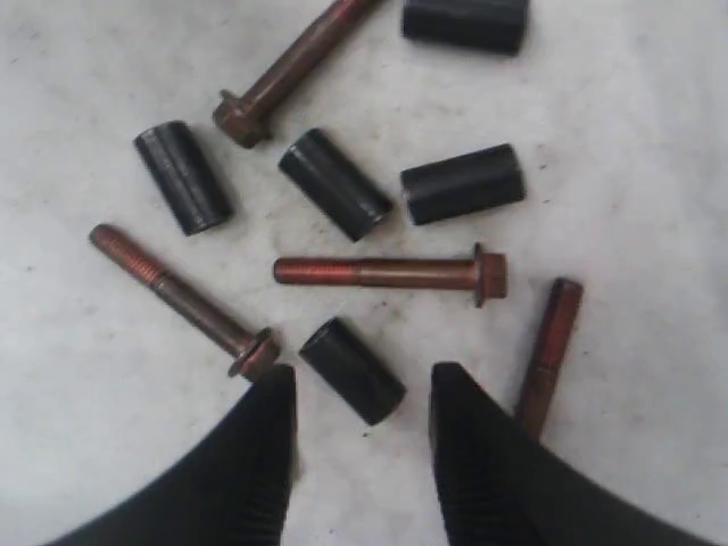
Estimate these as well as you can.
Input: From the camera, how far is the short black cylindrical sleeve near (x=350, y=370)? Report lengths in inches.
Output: 7.1 inches
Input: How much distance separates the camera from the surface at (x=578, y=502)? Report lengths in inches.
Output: 2.7 inches
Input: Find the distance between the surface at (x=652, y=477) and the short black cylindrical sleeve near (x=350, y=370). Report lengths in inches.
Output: 4.2 inches
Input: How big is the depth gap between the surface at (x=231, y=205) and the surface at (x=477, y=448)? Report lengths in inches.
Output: 4.1 inches
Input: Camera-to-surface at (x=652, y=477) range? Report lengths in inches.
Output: 7.4 inches
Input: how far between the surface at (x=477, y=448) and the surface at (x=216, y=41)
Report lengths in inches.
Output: 5.8 inches
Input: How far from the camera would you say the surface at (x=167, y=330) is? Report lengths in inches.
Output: 7.9 inches
